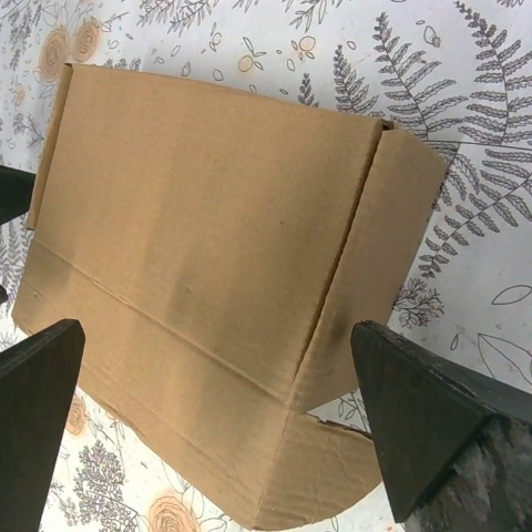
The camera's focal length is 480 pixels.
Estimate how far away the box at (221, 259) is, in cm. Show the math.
True span: about 14.1 cm
Edges: (178, 471), (256, 96)
Apparent span = sqrt((256 - 178)^2 + (471 - 96)^2) = 383 px
Distance from the camera = focal length * true span / apparent span = 480 * 14.1 / 383 = 17.7 cm
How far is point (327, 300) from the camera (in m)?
0.144
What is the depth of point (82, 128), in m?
0.232
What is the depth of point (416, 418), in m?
0.103
